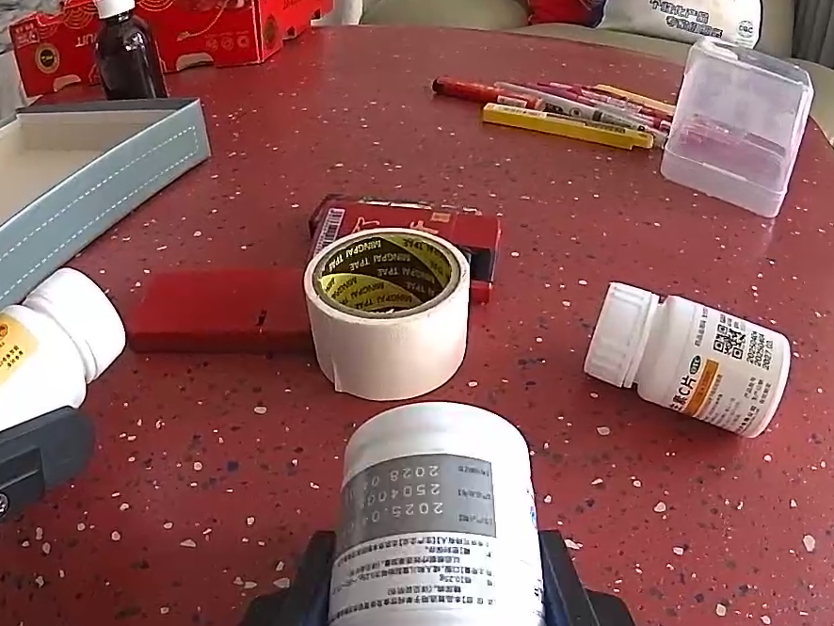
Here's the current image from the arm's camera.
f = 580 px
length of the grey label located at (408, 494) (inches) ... 1.1
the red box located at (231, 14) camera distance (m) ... 0.391
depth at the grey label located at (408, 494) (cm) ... 9.6
